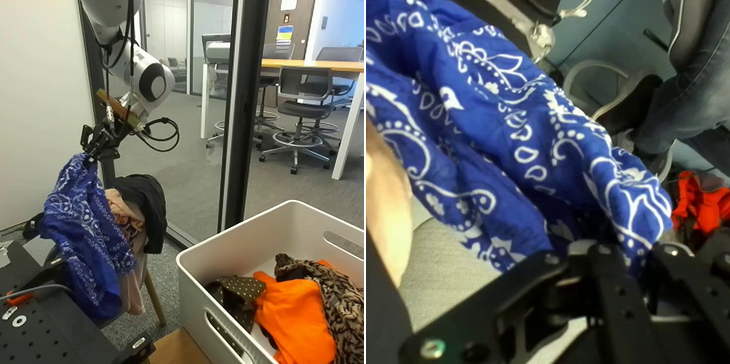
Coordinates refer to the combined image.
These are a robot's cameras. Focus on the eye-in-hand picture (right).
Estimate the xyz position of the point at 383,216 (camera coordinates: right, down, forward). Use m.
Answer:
(-0.074, 0.015, 0.168)

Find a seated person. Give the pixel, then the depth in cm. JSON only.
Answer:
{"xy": [711, 101], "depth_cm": 76.1}

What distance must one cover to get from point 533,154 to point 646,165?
943mm

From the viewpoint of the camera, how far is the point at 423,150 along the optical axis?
5.88 inches

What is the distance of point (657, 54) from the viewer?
1.34 m

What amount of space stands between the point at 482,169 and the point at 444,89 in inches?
1.42

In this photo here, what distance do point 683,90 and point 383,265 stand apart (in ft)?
2.54

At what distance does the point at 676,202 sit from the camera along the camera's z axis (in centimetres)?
160.5

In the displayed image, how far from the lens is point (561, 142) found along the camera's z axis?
14.9 centimetres

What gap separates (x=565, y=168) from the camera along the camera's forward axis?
0.15 m

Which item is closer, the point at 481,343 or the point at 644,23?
the point at 481,343

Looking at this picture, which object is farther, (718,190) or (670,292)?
(718,190)

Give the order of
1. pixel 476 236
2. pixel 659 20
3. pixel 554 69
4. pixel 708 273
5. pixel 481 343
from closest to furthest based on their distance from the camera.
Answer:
pixel 481 343 < pixel 708 273 < pixel 476 236 < pixel 659 20 < pixel 554 69

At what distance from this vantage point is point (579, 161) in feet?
0.48

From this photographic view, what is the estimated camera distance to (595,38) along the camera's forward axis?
1.39 meters

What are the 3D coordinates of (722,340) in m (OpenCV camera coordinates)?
(0.037, 0.034, 0.079)

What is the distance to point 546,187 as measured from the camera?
0.500ft

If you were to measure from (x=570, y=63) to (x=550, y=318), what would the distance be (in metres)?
1.48
